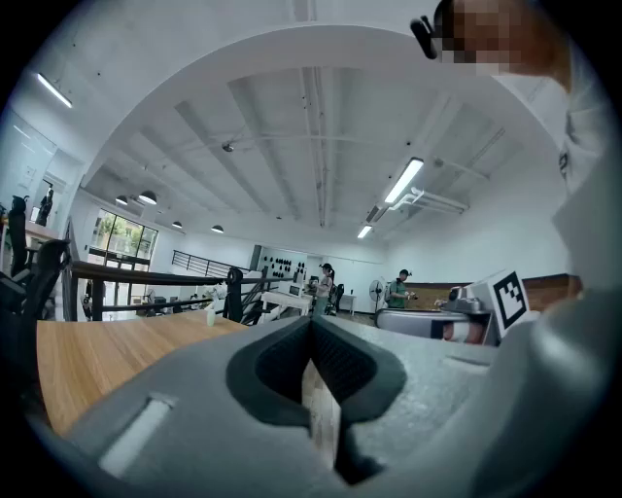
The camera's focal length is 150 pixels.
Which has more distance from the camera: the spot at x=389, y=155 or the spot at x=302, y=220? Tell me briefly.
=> The spot at x=302, y=220 sits farther back.
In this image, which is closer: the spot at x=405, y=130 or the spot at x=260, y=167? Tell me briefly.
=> Going with the spot at x=405, y=130.
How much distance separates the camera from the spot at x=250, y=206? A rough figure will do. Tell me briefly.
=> The depth is 6.0 metres.
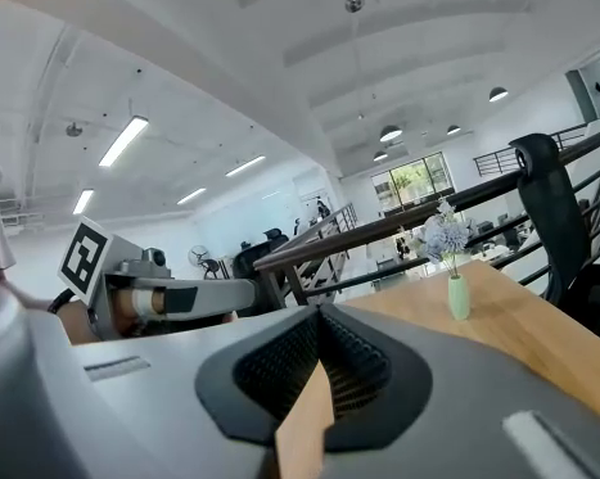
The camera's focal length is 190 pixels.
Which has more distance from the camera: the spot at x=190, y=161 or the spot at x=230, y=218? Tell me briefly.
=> The spot at x=230, y=218 sits farther back.
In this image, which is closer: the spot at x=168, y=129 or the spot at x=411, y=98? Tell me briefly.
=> Going with the spot at x=168, y=129.
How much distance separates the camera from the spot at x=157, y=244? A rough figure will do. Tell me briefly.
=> The depth is 5.7 metres.
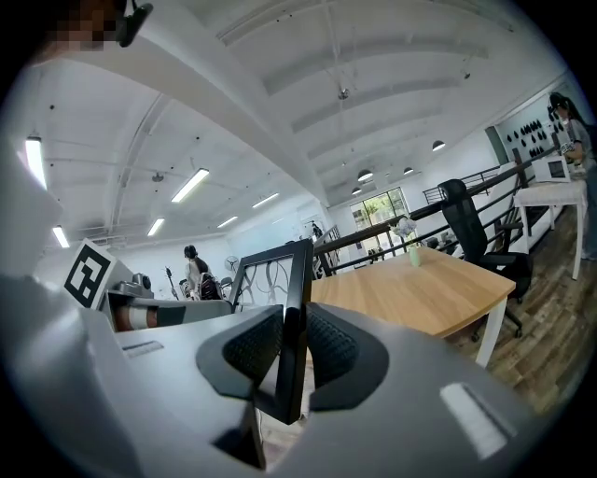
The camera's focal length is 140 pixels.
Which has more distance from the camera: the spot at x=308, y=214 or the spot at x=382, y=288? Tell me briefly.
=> The spot at x=308, y=214 sits farther back.
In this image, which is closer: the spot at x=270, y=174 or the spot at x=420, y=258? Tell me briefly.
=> Going with the spot at x=420, y=258.
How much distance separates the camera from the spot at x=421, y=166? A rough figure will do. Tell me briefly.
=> The depth is 5.3 metres.
